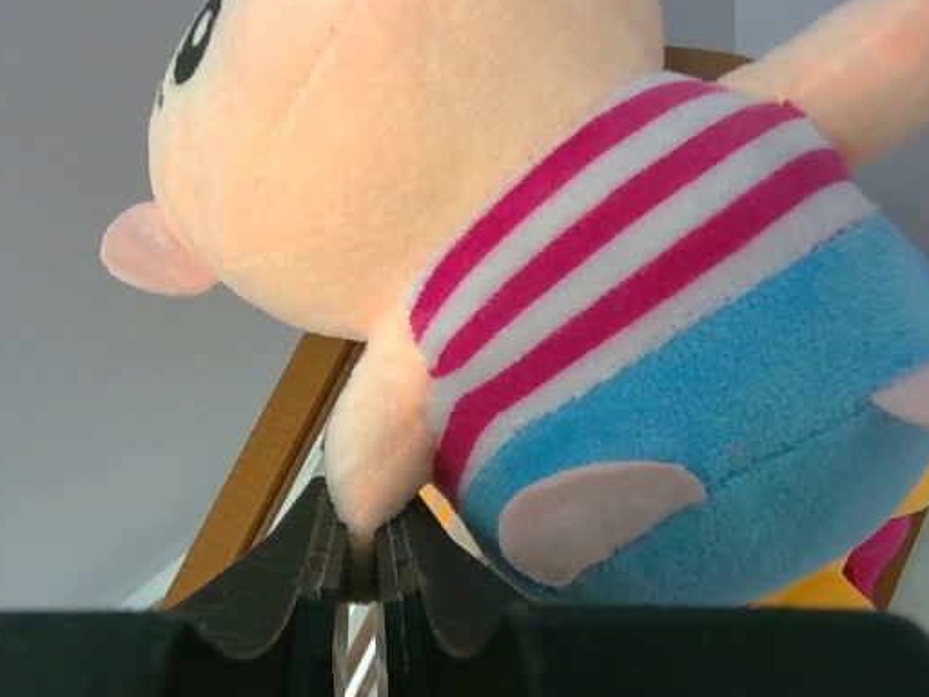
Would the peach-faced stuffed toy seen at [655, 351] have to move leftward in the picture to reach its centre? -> yes
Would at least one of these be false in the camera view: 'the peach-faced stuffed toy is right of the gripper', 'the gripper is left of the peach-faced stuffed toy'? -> no
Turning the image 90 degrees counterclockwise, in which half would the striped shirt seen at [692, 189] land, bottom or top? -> top
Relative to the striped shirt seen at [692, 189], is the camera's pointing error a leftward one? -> yes
